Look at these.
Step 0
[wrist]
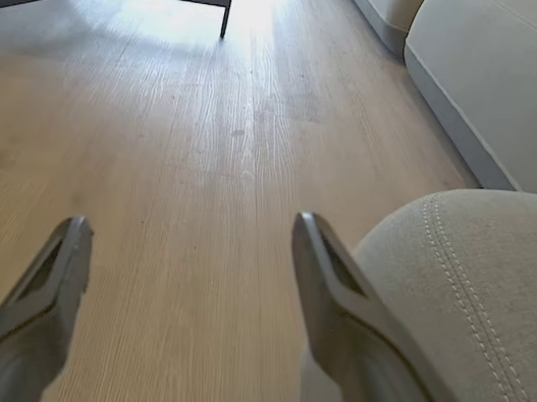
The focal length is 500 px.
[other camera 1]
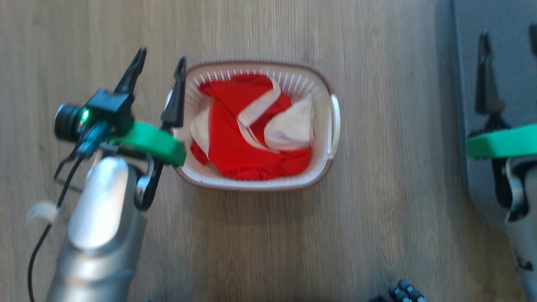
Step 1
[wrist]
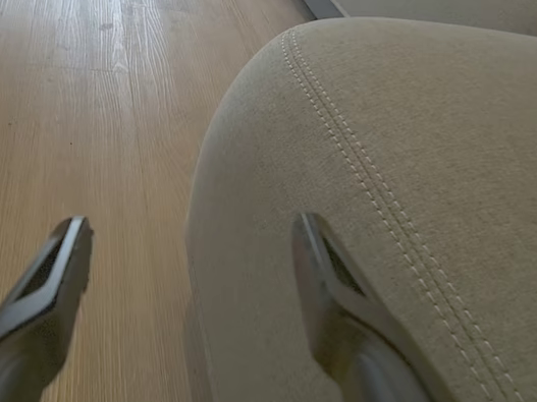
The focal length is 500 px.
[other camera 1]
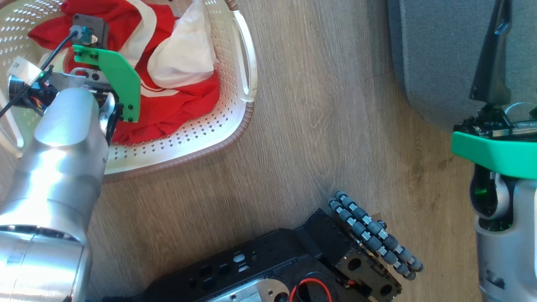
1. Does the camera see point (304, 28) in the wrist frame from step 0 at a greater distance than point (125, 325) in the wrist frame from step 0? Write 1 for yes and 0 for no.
1
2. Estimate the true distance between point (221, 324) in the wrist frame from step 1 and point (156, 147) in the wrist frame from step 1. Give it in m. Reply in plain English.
In the real scene, point (221, 324) in the wrist frame from step 1 and point (156, 147) in the wrist frame from step 1 are separated by 0.44 m, point to point.
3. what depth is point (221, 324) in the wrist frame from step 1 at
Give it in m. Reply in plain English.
Point (221, 324) in the wrist frame from step 1 is at a depth of 0.36 m.
